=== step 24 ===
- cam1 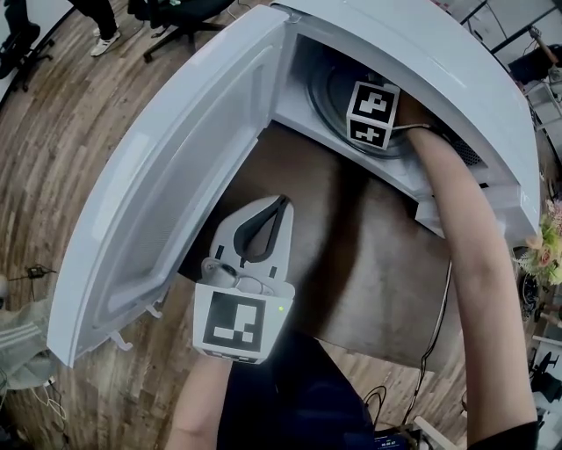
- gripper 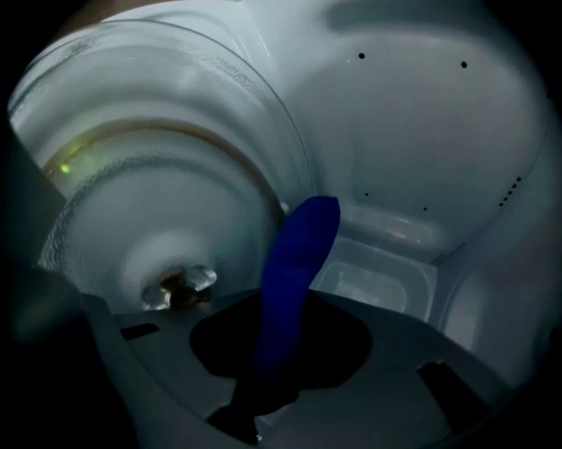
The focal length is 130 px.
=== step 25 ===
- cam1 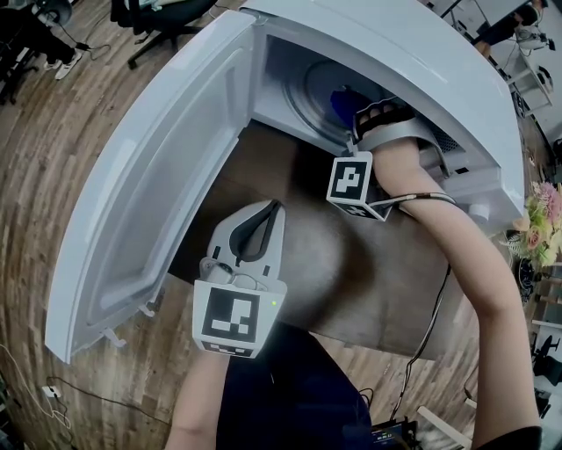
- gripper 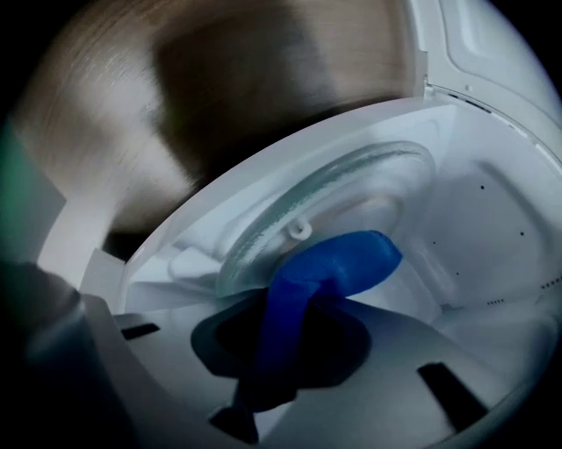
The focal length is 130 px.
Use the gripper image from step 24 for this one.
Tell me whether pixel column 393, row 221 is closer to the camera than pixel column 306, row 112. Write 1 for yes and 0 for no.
0
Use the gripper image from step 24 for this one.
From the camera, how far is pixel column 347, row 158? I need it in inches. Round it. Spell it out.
Four inches
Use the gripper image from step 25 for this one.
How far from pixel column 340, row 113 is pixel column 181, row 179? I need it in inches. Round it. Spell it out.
Five inches
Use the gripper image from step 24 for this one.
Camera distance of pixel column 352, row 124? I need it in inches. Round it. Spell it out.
Three inches
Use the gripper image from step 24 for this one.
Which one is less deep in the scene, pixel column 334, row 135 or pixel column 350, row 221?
Pixel column 334, row 135
